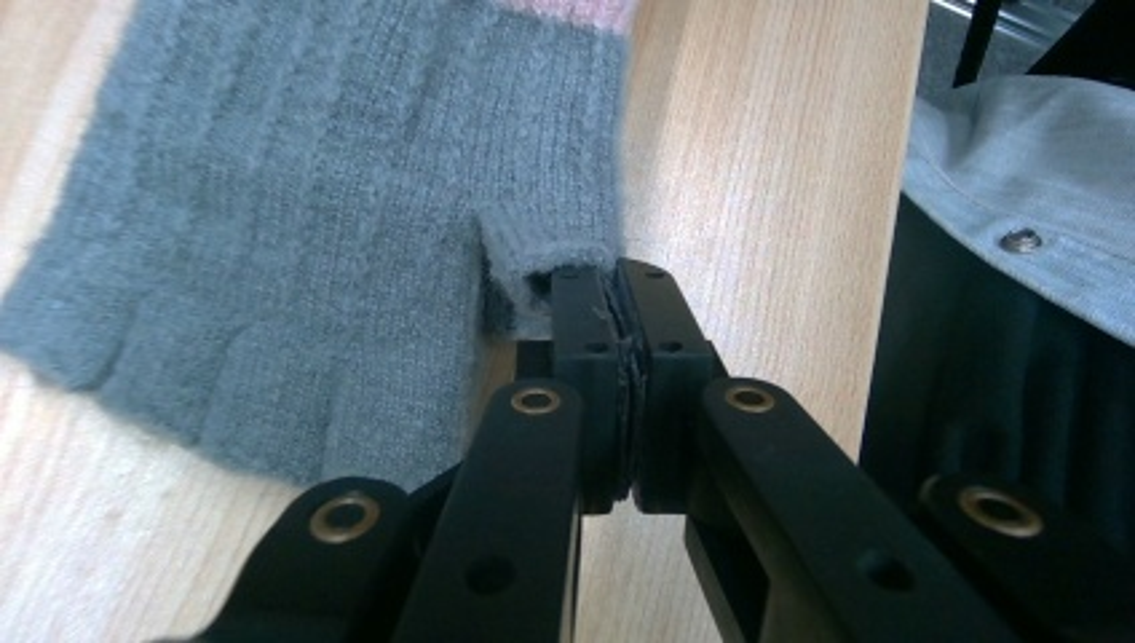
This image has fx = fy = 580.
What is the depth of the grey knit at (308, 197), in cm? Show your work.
True size ~ 10.5 cm
Edge pixels: (101, 102), (539, 303)
Size in pixels = sqrt((539 - 101)**2 + (303 - 102)**2) = 482 px
Depth = focal length * true size / size in pixels = 580 * 10.5 / 482 = 12.6 cm
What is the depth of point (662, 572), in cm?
13.7
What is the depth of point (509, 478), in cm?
6.3
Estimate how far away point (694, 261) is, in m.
0.151
